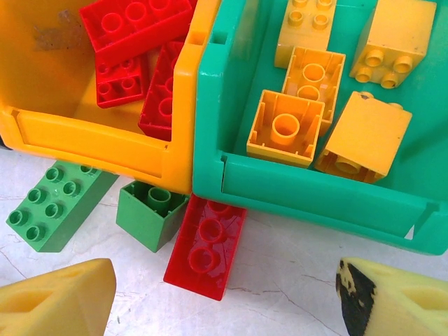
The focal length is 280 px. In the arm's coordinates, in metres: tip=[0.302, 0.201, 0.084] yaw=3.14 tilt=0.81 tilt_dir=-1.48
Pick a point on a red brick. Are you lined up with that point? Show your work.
Red brick: at (205, 246)
Spot straight below the gripper: (234, 270)
Gap right in the image ≈ -0.014 m
Gap up in the image ≈ 0.012 m
Image right, in the arm's axes = (cos(yaw), sin(yaw)) = (cos(3.14), sin(3.14)) = (-1.000, 0.002)
Image up, in the arm's axes = (-sin(yaw), cos(yaw)) = (-0.002, -1.000)
Move = gap right × image right + gap up × image up = -0.014 × (-1.000, 0.002) + 0.012 × (-0.002, -1.000) = (0.014, -0.012) m
Target = tip + move = (0.302, 0.201) + (0.014, -0.012) = (0.316, 0.189) m
Length of the move = √(0.014² + (-0.012)²) = 0.018 m
Lined up (within 0.02 m)? 0.018 < 0.02, so yes
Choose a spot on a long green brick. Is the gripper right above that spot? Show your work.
Long green brick: at (52, 206)
Spot straight below the gripper: (234, 270)
Gap right in the image ≈ -0.109 m
Gap up in the image ≈ 0.038 m
Image right, in the arm's axes = (cos(yaw), sin(yaw)) = (cos(3.14), sin(3.14)) = (-1.000, 0.002)
Image up, in the arm's axes = (-sin(yaw), cos(yaw)) = (-0.002, -1.000)
Move = gap right × image right + gap up × image up = -0.109 × (-1.000, 0.002) + 0.038 × (-0.002, -1.000) = (0.109, -0.038) m
Target = tip + move = (0.302, 0.201) + (0.109, -0.038) = (0.411, 0.163) m
Length of the move = √(0.109² + (-0.038)²) = 0.115 m
Lined up (within 0.02 m)? 0.115 ≥ 0.02, so no
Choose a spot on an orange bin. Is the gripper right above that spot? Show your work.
Orange bin: at (91, 136)
Spot straight below the gripper: (234, 270)
Gap right in the image ≈ -0.073 m
Gap up in the image ≈ 0.069 m
Image right, in the arm's axes = (cos(yaw), sin(yaw)) = (cos(3.14), sin(3.14)) = (-1.000, 0.002)
Image up, in the arm's axes = (-sin(yaw), cos(yaw)) = (-0.002, -1.000)
Move = gap right × image right + gap up × image up = -0.073 × (-1.000, 0.002) + 0.069 × (-0.002, -1.000) = (0.073, -0.069) m
Target = tip + move = (0.302, 0.201) + (0.073, -0.069) = (0.375, 0.132) m
Length of the move = √(0.073² + (-0.069)²) = 0.100 m
Lined up (within 0.02 m)? 0.100 ≥ 0.02, so no
